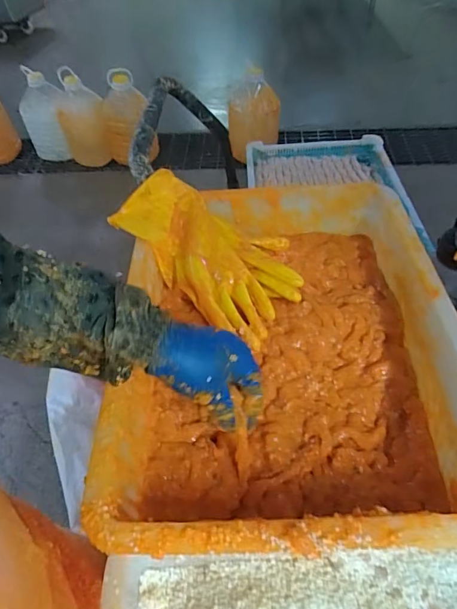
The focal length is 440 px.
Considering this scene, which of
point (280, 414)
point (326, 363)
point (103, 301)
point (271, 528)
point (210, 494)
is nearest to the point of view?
point (271, 528)

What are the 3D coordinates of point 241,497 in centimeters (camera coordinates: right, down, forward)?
(1.5, 21.0, 47.5)

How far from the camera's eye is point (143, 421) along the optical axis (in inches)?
19.73

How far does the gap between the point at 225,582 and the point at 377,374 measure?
310 millimetres

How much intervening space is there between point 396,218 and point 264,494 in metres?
0.459

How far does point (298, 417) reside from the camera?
54.0 cm

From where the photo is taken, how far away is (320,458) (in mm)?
501

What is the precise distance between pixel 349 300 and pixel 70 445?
1.777 ft

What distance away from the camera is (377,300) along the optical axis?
64.3cm

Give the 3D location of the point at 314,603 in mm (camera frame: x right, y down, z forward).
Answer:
(70, 245, 358)

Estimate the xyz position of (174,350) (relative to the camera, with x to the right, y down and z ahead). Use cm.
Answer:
(-4.8, 4.1, 38.7)

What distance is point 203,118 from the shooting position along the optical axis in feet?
4.688

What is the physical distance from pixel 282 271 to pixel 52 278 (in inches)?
13.50

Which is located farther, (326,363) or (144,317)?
(326,363)

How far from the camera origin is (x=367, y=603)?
35.6 centimetres

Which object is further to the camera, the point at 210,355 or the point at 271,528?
the point at 210,355

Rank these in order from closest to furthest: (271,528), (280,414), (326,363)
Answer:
(271,528) < (280,414) < (326,363)

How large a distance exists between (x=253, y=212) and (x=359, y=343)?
0.991 ft

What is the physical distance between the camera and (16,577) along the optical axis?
9.07 inches

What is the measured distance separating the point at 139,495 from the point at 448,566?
292 millimetres

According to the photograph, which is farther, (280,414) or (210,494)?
(280,414)

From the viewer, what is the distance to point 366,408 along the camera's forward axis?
0.554 meters

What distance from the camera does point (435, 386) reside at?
529 mm
